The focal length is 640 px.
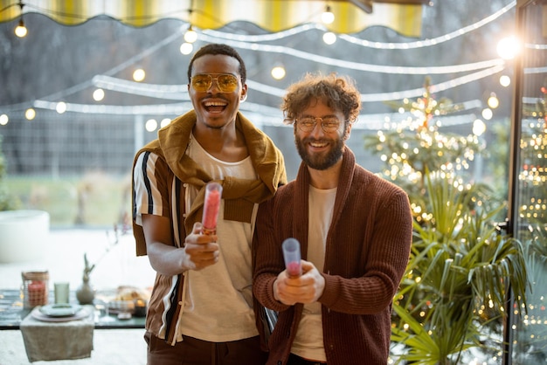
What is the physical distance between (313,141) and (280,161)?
0.32 m

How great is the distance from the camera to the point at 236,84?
1.98 meters

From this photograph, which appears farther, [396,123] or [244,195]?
[396,123]

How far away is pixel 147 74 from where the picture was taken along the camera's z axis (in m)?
9.70

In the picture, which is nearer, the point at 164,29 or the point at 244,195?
the point at 244,195

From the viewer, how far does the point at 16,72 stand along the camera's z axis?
9773mm

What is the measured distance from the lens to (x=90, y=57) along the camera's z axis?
9.84 meters

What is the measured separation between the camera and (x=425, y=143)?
13.3ft

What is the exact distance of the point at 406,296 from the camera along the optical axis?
3598mm

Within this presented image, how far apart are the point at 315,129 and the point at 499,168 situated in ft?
22.4

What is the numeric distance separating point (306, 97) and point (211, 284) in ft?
2.05

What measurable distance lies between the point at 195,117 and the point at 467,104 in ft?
23.7

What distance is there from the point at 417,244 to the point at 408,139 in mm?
1177

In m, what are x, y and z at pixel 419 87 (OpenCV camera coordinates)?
(2.12, -1.37, 9.31)

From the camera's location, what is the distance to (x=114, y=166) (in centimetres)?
942

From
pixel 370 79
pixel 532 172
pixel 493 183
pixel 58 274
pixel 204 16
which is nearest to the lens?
pixel 532 172

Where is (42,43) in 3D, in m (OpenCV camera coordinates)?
(-3.52, -2.12, 9.80)

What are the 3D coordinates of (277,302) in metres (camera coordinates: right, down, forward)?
(0.01, 0.33, 1.74)

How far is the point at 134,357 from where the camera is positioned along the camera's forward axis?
4.48 meters

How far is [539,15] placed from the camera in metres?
2.84

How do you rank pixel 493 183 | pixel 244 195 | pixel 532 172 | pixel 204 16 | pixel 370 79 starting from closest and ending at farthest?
pixel 244 195, pixel 532 172, pixel 204 16, pixel 493 183, pixel 370 79

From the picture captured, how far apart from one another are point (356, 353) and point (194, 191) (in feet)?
2.20

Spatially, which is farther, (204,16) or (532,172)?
(204,16)
